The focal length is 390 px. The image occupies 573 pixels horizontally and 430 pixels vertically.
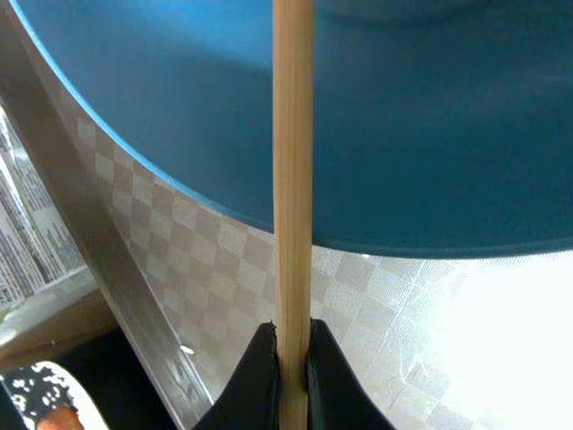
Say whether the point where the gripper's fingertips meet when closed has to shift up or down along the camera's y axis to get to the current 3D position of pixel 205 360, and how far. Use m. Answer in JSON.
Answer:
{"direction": "down", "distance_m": 0.037}

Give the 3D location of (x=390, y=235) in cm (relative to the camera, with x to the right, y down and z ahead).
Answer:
(1.8, 0.4, 6.8)

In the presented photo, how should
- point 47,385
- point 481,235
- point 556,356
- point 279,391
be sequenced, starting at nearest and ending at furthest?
point 481,235 → point 279,391 → point 556,356 → point 47,385

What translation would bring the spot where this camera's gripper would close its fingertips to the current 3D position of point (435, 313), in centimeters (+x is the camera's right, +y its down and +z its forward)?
(4.8, -0.3, 2.8)

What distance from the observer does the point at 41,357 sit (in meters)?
0.189

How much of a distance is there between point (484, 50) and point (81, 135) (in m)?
0.167

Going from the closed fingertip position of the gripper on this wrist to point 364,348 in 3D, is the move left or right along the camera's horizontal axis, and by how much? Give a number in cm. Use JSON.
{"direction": "right", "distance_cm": 2.9}

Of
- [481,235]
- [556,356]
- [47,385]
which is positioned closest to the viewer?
[481,235]

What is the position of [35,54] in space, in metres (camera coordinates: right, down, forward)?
(-0.116, -0.074, 0.177)

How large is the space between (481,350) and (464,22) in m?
0.094

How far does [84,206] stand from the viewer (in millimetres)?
185

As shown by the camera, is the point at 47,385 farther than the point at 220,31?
Yes

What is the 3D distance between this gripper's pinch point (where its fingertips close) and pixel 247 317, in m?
0.072

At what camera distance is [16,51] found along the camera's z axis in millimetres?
178

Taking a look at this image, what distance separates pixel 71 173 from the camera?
0.603 ft

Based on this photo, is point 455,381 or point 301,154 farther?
point 455,381

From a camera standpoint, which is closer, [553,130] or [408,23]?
[553,130]

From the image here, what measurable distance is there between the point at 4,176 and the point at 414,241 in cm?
18.5

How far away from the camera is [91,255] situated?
0.607ft

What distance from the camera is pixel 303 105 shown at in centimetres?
7.0

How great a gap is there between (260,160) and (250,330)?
9.6 cm

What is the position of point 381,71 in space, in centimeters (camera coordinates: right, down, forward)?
(2.4, -3.7, 9.9)

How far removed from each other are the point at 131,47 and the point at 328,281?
0.096 meters

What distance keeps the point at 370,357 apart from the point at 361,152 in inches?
3.41

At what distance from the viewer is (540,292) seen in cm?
10.6

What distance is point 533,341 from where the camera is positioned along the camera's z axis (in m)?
0.111

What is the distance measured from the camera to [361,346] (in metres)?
0.141
